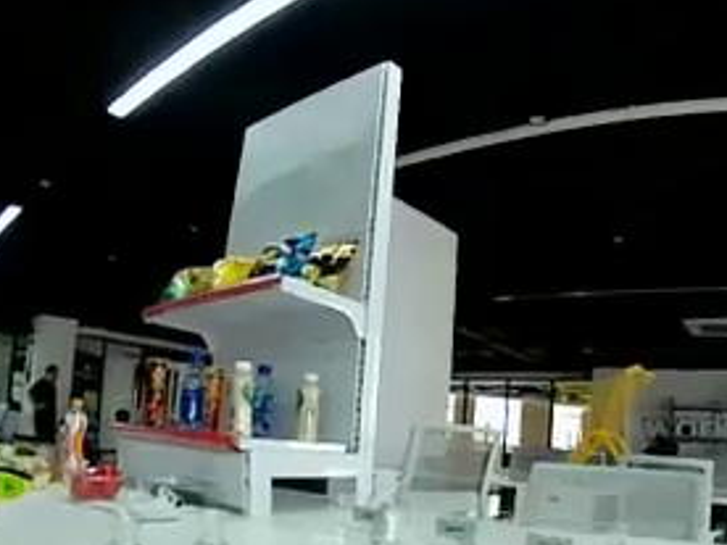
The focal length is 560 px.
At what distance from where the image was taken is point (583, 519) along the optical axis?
1157 mm

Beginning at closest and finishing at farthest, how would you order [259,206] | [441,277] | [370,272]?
1. [370,272]
2. [259,206]
3. [441,277]

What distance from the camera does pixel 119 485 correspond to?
3.679 feet

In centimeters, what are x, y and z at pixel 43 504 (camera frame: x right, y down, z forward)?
(-67.7, 43.9, 94.6)

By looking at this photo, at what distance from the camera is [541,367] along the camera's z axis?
5241 mm

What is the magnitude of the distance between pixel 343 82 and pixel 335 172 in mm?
355

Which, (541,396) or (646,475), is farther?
(541,396)

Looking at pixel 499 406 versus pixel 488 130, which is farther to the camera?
pixel 499 406

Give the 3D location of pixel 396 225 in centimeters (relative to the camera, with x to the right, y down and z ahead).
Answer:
(21.8, -32.3, 374.2)

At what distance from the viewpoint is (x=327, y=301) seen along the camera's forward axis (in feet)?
4.449

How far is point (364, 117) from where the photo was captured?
1.682 m

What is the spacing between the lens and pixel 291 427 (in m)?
1.483

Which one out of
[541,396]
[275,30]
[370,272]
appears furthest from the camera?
[541,396]

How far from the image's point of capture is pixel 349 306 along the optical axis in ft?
4.642

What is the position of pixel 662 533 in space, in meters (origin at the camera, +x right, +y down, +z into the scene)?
(0.692, 0.559, 1.035)

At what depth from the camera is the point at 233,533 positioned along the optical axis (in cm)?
89.8

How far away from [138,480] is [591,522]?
1.188 m

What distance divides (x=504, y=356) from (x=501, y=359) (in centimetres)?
4.0

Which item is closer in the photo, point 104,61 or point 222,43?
point 222,43

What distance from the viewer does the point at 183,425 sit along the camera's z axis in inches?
53.33

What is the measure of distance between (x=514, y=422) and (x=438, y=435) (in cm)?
311.0

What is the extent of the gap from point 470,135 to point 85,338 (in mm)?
4419

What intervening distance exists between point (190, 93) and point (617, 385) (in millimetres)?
2887
